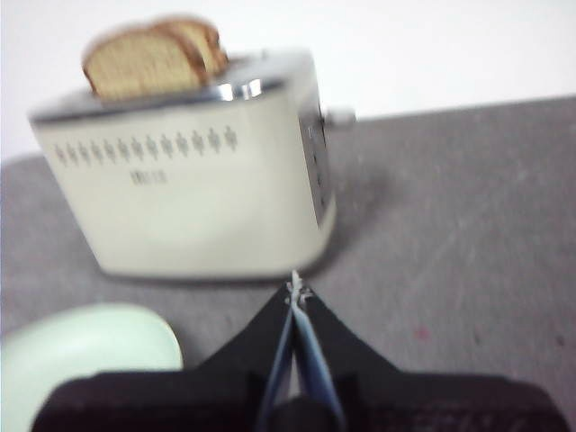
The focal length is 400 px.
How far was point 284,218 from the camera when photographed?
0.34 metres

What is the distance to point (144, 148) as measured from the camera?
32.1 centimetres

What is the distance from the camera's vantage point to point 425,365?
27.6cm

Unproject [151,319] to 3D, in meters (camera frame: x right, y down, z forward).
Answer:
(-0.119, 0.087, 0.337)

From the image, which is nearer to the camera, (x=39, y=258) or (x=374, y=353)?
(x=374, y=353)

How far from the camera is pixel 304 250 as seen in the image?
359 mm

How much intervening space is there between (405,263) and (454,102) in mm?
454

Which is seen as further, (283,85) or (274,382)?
(283,85)

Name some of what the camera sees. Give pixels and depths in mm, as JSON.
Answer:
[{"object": "side lever", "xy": [341, 113], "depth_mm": 378}]

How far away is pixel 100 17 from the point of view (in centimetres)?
77.5

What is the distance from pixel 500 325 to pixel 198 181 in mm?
252

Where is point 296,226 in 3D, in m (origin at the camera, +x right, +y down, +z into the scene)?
(0.001, 0.010, 0.346)

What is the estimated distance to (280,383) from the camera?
0.317ft

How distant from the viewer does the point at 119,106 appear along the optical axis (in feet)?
1.03

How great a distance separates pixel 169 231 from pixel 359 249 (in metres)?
0.18

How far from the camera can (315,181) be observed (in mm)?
359

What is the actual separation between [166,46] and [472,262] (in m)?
0.31

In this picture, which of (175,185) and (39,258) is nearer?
(175,185)
